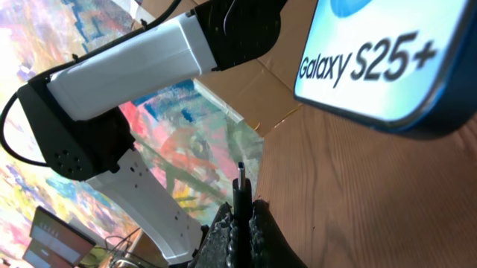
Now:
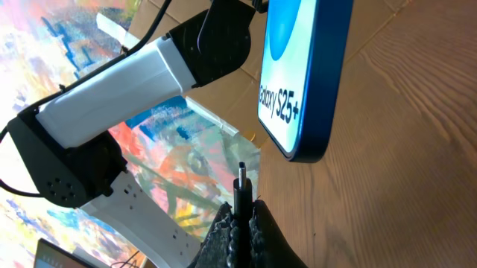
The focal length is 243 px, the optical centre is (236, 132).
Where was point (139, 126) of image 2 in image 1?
[143, 105]
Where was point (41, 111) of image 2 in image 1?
[52, 80]
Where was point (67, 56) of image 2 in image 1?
[76, 26]
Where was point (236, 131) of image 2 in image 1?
[241, 118]
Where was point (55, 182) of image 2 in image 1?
[63, 154]
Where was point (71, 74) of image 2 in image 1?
[79, 45]
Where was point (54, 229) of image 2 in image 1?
[51, 198]
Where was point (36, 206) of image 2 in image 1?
[35, 174]
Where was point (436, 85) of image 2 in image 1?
hidden
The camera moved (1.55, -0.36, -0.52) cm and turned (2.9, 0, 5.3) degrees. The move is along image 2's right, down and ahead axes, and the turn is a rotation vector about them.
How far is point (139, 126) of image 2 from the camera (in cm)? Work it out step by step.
In image 1: (143, 105)
Lens distortion: small
Without the rotation = (143, 105) rotated by (-2.9, 0, -5.3) degrees = (142, 126)
Disparity in x = 142 - 139 = 3 px, too small to triangulate
Estimated depth ≈ 98.9 cm
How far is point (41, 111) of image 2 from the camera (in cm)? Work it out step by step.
In image 1: (52, 80)
Lens distortion: small
Without the rotation = (52, 80) rotated by (-2.9, 0, -5.3) degrees = (50, 110)
Disparity in x = 50 - 41 = 9 px, too small to triangulate
Estimated depth ≈ 25.6 cm
